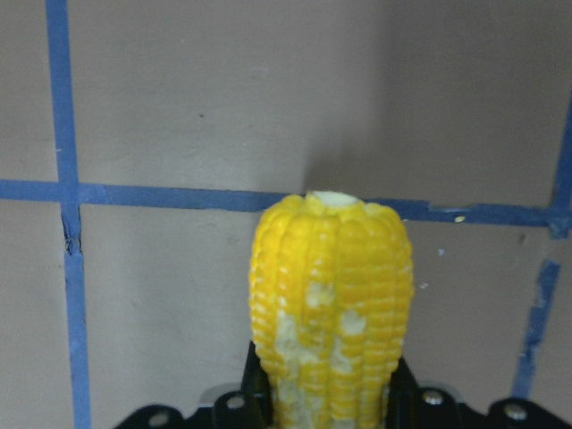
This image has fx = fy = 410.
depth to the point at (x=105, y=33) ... 19.5 centimetres
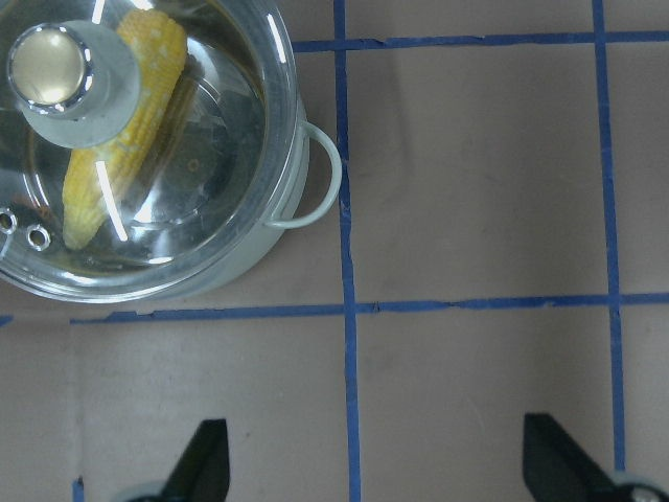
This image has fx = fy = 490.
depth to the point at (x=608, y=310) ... 43.5 centimetres
